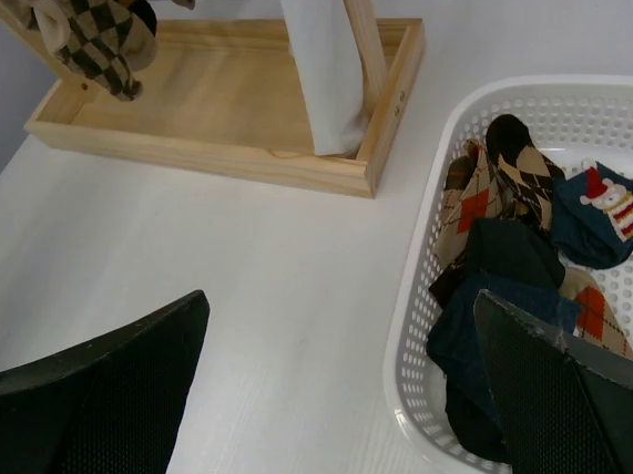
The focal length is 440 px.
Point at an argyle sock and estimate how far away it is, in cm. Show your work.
Location: (526, 169)
Edges: (499, 118), (552, 210)
Apparent span = sqrt((552 - 499)^2 + (210 - 118)^2) = 106 px
Physical span: about 10.6 cm
Depth = focal length * physical span / apparent span = 440 * 10.6 / 106 = 44.0 cm
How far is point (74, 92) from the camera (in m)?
0.705
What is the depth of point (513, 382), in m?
0.118
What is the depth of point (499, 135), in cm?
43.2
